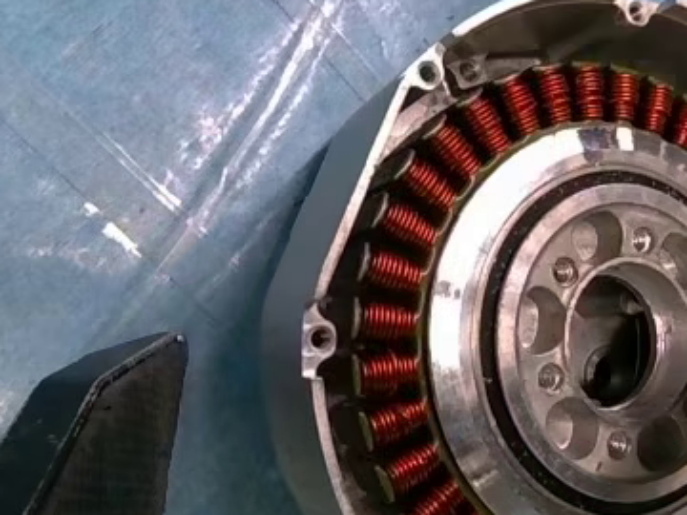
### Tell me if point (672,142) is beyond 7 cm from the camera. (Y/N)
Y

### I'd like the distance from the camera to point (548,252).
10.2 cm

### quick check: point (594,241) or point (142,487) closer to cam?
Point (142,487)

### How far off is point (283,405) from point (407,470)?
1.8 cm

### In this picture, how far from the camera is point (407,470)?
9.4 cm

